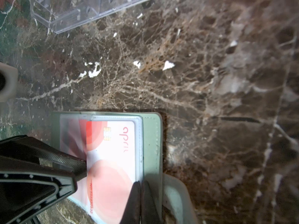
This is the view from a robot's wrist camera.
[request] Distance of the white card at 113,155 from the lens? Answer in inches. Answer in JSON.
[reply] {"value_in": 4.1}
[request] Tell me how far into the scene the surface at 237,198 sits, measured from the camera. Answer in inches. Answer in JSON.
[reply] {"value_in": 2.9}
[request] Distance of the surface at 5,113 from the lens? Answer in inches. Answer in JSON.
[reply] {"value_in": 12.8}
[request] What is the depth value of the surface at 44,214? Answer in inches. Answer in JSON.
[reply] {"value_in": 7.6}
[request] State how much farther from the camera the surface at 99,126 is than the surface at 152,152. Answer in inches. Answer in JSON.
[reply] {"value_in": 0.9}
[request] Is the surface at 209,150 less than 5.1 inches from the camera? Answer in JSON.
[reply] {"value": true}
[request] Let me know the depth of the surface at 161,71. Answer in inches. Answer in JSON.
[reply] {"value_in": 3.8}
